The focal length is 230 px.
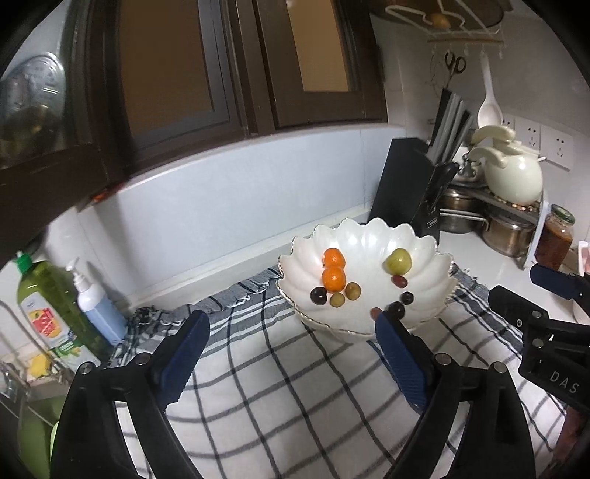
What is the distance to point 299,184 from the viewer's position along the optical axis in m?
0.44

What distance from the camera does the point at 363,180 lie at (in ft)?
1.68

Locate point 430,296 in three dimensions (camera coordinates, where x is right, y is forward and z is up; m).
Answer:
(0.213, 0.299, -0.071)

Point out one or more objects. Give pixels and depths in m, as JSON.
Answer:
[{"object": "white scalloped bowl", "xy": [423, 254], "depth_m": 0.359}, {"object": "checked cloth", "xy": [280, 386], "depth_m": 0.251}, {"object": "green fruit", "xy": [398, 261], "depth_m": 0.358}]

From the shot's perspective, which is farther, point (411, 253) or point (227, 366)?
point (411, 253)

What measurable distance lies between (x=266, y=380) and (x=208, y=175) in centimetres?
32.6

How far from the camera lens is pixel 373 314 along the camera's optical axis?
1.014 feet

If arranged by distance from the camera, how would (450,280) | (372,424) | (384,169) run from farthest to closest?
(384,169)
(450,280)
(372,424)

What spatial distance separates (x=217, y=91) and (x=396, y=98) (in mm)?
473

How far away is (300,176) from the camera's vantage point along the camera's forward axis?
0.43 m

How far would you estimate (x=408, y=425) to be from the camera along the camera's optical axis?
17.2 cm

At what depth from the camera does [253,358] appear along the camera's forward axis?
11.50 inches

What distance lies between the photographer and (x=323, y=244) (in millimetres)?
438

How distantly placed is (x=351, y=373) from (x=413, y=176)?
0.34 meters

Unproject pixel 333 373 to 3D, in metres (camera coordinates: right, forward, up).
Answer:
(0.052, 0.256, -0.157)

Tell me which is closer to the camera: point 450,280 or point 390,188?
point 450,280

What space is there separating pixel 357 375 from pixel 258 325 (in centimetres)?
17.2

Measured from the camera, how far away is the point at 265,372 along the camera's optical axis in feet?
0.89
